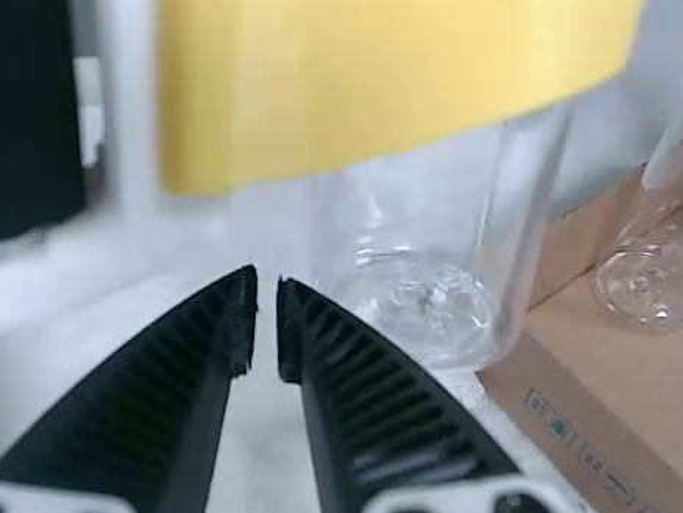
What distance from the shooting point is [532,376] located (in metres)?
0.242

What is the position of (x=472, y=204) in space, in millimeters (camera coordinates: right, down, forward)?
(65, -26, 332)

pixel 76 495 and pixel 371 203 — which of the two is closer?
pixel 76 495

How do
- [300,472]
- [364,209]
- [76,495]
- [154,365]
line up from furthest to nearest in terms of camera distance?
[364,209] > [300,472] > [154,365] > [76,495]

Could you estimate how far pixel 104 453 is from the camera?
89 mm

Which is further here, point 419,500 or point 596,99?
point 596,99

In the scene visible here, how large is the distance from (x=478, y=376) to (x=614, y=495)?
5.9cm

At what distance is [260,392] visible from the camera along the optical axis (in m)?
0.261

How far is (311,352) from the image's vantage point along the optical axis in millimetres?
113

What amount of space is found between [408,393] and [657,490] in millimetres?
154

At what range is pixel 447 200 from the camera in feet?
1.094

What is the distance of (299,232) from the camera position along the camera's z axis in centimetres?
31.5

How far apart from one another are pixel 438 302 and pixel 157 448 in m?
0.212

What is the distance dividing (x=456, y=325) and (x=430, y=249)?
0.149ft

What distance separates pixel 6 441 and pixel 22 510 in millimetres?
194

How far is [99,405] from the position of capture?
9.6cm

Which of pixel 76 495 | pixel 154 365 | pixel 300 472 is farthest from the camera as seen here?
pixel 300 472

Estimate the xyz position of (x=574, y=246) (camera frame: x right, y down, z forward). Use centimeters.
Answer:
(8.7, -0.4, 25.4)

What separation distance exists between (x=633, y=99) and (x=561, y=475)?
0.785 feet

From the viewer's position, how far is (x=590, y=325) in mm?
272

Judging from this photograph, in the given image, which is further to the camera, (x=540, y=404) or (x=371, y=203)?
(x=371, y=203)

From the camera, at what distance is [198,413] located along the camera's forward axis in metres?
0.102

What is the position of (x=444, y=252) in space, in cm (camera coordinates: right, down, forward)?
(4.7, -0.2, 31.1)
